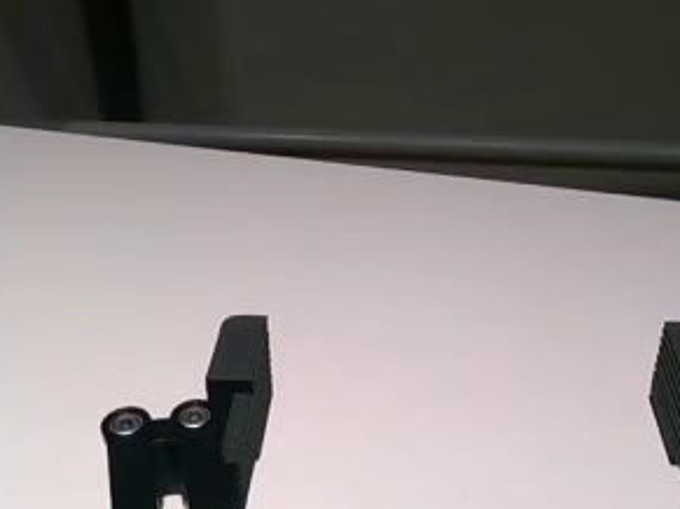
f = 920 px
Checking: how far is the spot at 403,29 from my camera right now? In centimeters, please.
92.7

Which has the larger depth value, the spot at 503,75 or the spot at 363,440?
spot at 503,75

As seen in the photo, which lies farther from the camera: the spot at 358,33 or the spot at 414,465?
spot at 358,33

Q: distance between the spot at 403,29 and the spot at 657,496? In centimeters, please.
71.1

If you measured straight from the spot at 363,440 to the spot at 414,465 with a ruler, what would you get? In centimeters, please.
2.1

